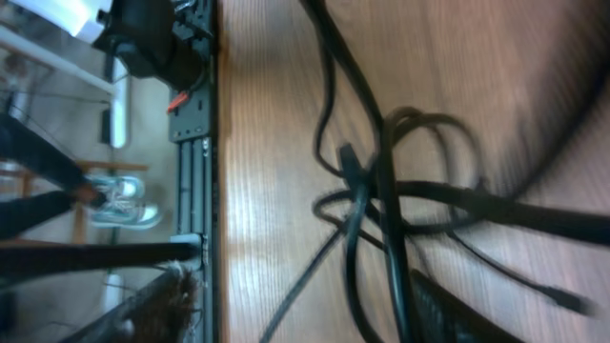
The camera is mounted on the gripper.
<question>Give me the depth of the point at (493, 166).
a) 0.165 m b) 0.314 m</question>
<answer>b</answer>
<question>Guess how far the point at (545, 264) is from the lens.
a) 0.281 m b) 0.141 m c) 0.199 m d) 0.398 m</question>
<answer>a</answer>
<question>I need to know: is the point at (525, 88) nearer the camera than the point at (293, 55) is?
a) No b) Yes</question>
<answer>b</answer>
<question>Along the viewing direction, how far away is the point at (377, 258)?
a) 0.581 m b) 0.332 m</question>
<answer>b</answer>
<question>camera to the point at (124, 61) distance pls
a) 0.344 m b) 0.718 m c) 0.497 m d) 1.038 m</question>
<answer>a</answer>
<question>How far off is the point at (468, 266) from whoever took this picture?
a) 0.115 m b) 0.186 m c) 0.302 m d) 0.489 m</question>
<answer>c</answer>
